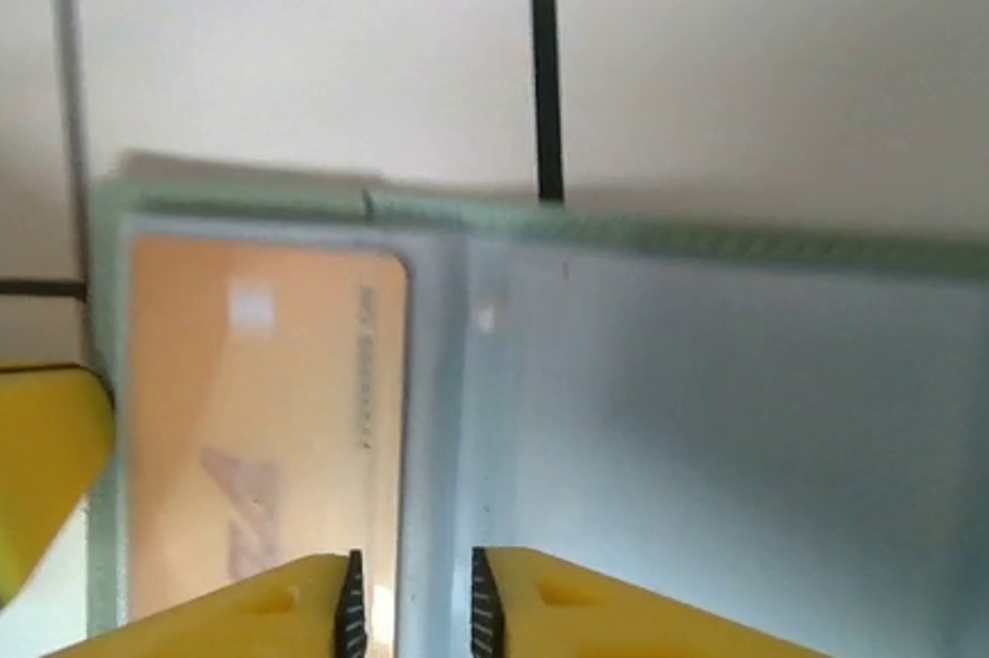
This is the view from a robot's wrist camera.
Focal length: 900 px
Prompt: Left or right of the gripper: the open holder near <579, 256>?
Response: Right.

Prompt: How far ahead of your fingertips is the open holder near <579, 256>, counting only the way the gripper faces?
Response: Around 4.4 centimeters.

